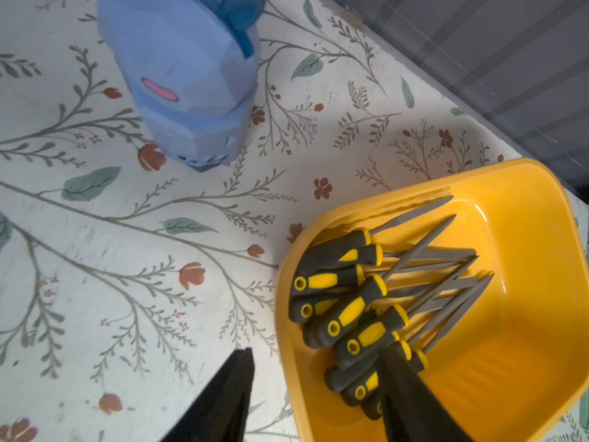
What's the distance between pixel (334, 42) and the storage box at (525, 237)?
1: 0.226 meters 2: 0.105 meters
1: 0.226 meters
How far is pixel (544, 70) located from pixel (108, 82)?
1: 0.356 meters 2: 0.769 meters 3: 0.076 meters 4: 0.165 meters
1: 0.356 meters
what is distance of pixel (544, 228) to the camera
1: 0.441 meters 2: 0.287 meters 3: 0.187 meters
3: 0.187 meters
